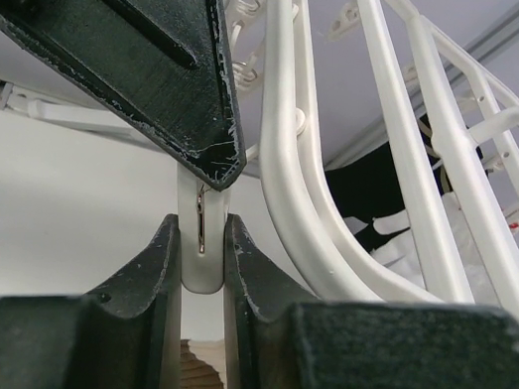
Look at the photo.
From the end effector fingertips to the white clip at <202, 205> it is 1.0 in.
